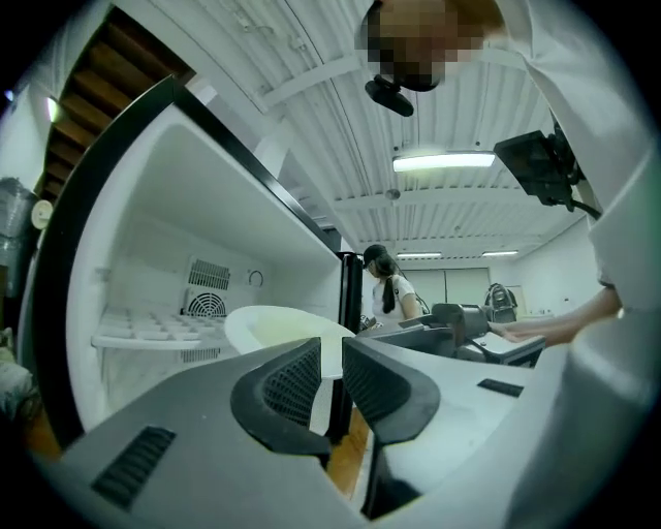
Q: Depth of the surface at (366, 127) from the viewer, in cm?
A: 176.7 centimeters.
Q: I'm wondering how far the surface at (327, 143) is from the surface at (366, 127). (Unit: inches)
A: 24.6 inches.
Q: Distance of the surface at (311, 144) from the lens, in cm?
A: 209.8 centimeters.
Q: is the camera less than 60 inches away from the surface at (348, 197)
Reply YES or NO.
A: NO.
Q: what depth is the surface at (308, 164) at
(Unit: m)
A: 2.311 meters.
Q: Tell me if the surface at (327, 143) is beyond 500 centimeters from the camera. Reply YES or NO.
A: NO.
